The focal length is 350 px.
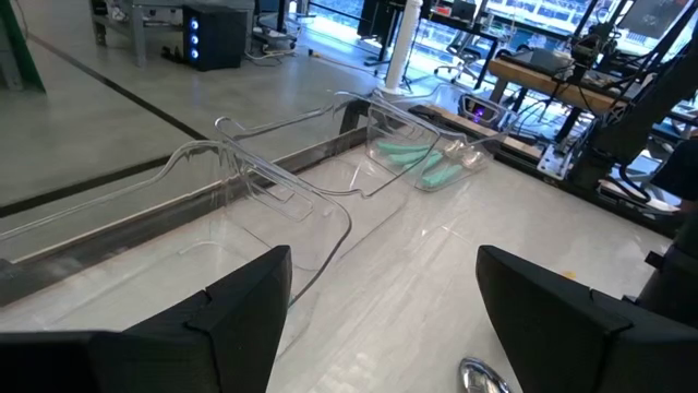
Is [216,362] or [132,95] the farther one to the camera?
[132,95]

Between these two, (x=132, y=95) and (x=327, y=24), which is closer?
(x=132, y=95)

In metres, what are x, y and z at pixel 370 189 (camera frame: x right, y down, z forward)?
(0.025, -0.015, 0.514)

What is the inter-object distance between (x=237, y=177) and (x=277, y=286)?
35.3 centimetres

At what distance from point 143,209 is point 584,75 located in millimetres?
2049

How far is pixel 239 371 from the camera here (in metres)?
0.069

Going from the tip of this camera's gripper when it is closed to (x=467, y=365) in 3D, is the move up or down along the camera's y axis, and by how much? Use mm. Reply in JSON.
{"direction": "down", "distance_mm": 125}

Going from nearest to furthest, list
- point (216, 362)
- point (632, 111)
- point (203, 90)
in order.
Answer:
point (216, 362) < point (632, 111) < point (203, 90)

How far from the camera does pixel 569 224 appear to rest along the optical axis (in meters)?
0.559

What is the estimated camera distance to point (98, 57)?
275.2cm

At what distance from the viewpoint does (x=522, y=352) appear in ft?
0.271

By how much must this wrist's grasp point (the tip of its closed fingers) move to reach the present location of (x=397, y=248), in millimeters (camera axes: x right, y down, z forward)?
(43, 38, 310)

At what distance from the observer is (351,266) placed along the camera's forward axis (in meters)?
0.379

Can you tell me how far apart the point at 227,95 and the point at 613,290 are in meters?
2.758

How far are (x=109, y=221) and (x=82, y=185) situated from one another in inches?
62.81

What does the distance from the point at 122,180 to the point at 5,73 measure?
1143 millimetres

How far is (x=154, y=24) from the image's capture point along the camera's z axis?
117.80 inches

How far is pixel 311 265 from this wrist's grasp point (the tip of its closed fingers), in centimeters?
26.8

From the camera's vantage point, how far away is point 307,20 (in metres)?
4.683

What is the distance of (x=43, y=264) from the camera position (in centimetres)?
28.8

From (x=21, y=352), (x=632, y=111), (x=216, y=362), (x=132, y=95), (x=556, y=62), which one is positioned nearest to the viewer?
(x=21, y=352)

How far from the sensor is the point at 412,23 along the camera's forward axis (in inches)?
128.61

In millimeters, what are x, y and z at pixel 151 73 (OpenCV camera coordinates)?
(-1576, -985, 2731)

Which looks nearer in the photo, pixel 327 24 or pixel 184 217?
pixel 184 217

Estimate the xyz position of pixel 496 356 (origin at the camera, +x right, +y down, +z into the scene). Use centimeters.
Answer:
(13.3, 14.5, 32.4)

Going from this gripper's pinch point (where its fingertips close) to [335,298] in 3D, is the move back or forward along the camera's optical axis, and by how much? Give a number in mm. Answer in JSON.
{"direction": "forward", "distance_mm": 230}

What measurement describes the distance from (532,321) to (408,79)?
12.158 feet
